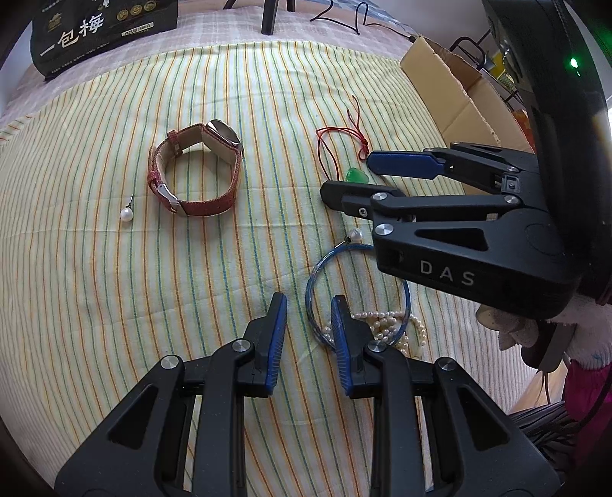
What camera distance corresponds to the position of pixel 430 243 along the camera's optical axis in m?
0.068

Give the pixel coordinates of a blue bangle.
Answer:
(318,275)

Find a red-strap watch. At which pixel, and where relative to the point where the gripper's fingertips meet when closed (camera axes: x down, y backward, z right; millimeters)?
[199,168], offset (-80, 0, -66)

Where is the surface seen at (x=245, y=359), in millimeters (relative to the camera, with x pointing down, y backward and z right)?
(38, -68, -20)

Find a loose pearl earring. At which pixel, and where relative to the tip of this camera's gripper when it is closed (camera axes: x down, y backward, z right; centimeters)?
[126,213], offset (-5.1, 2.4, -10.4)

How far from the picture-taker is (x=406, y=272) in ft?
0.253

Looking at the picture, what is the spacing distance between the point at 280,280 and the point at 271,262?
1.1 centimetres

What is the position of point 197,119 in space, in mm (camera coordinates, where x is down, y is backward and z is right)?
(-88, -141, -79)

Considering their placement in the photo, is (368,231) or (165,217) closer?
(165,217)

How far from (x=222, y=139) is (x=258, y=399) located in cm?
14.5

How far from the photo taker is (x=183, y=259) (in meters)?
0.113

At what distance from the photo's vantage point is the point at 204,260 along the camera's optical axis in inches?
4.60

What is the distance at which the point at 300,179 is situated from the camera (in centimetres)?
14.5

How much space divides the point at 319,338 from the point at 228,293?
0.178ft

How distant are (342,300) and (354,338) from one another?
0.031m

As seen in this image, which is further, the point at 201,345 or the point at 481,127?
the point at 481,127

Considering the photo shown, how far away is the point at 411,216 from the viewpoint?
0.089 meters

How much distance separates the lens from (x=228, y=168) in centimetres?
13.6

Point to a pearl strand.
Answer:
(383, 319)

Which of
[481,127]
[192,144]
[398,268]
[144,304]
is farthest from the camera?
[481,127]

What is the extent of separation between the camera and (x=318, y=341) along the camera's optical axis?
12.1 centimetres
